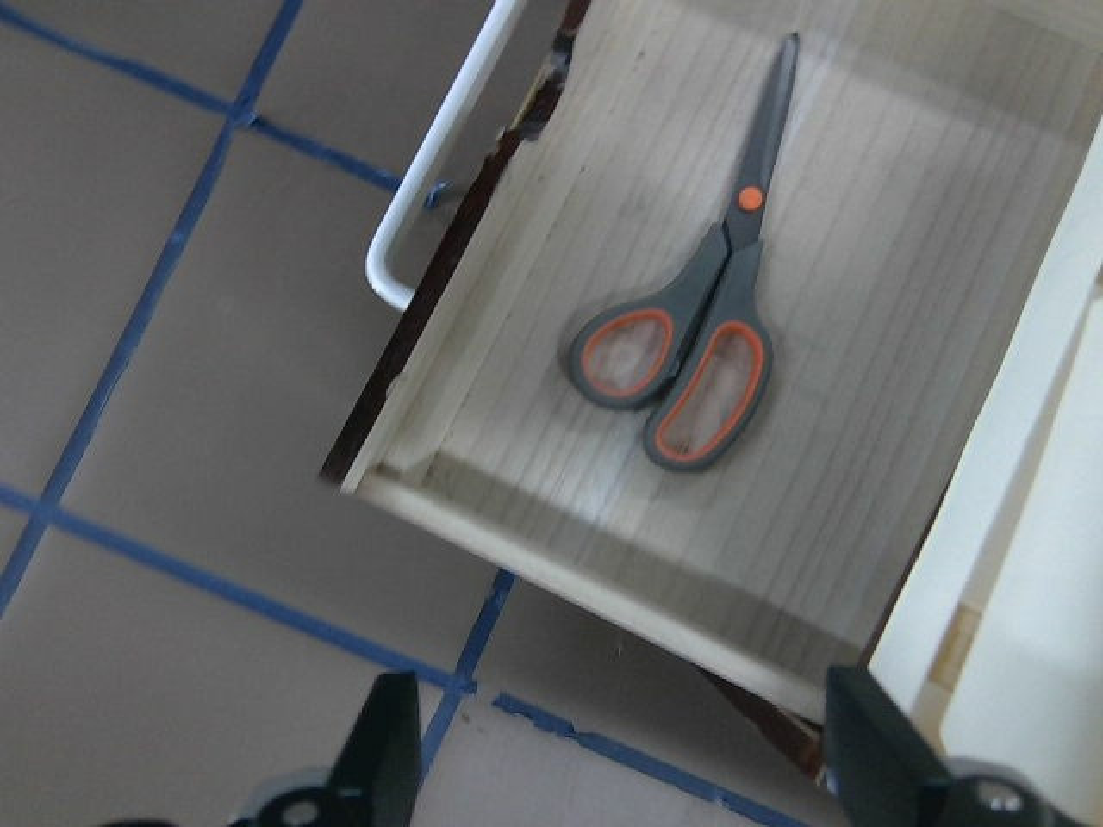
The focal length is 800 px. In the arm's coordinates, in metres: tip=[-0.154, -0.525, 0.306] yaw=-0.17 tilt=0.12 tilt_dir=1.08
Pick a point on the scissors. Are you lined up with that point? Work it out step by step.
Scissors: at (686, 345)
Spot straight below the gripper: (568, 553)
Gap right in the picture ≈ 0.052 m
Gap up in the picture ≈ 0.090 m
Picture right, in the arm's axes = (cos(yaw), sin(yaw)) = (cos(-0.17), sin(-0.17)) = (0.986, -0.169)
Picture up, in the arm's axes = (-sin(yaw), cos(yaw)) = (0.169, 0.986)
Move = gap right * picture right + gap up * picture up = 0.052 * (0.986, -0.169) + 0.090 * (0.169, 0.986) = (0.066, 0.080) m
Goal = tip + move = (-0.154, -0.525) + (0.066, 0.080) = (-0.088, -0.445) m
Distance to move = sqrt(0.066^2 + 0.080^2) = 0.104 m
Lined up (within 0.02 m)? 0.104 >= 0.02, so no
